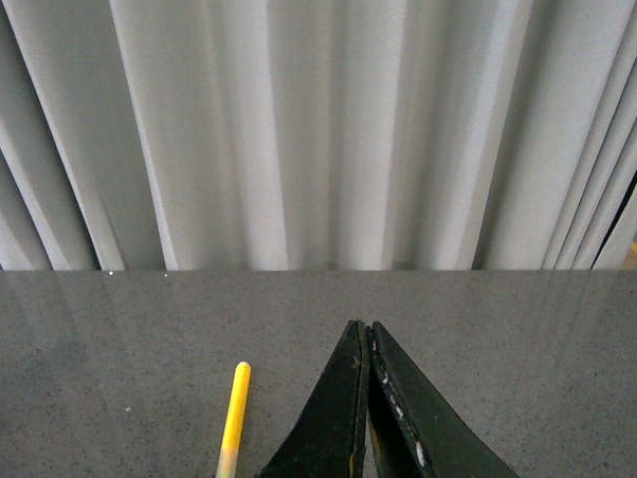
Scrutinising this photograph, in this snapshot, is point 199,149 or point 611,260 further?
point 611,260

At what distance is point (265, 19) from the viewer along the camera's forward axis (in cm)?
44.6

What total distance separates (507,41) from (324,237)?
353 millimetres

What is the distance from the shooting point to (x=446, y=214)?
0.598 m

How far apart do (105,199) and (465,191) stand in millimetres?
493

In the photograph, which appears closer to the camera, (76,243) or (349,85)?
(349,85)

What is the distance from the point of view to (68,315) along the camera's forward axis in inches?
21.48

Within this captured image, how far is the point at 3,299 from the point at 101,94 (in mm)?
313

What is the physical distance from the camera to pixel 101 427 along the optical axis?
1.312 feet

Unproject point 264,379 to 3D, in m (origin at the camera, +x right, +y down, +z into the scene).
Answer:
(-0.058, 0.150, 0.449)

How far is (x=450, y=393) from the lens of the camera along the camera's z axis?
0.432m

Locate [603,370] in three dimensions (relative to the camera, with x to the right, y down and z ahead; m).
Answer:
(0.313, 0.145, 0.457)

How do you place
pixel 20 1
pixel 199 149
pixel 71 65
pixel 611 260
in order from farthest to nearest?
1. pixel 611 260
2. pixel 199 149
3. pixel 71 65
4. pixel 20 1

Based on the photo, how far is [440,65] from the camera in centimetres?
52.2

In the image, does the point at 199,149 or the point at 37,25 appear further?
the point at 199,149

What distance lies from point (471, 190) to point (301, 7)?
305 mm

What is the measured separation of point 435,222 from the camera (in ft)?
2.035

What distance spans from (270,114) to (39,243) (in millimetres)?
411

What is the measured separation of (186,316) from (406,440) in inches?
20.36

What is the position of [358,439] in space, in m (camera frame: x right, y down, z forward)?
(0.006, 0.031, 0.065)

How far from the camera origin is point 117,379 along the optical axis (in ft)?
1.485

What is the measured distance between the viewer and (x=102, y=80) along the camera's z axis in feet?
1.714

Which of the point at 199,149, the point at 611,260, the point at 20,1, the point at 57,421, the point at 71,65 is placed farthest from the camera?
the point at 611,260
